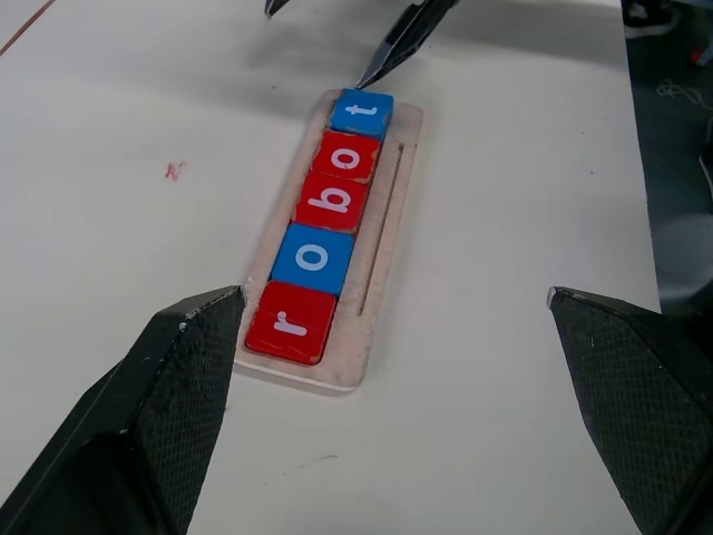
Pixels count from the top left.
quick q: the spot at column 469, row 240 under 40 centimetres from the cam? yes
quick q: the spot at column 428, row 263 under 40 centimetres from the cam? yes
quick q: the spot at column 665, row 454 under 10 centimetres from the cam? yes
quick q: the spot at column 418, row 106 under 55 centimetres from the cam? yes
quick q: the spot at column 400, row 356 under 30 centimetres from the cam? yes
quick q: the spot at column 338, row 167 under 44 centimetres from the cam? yes
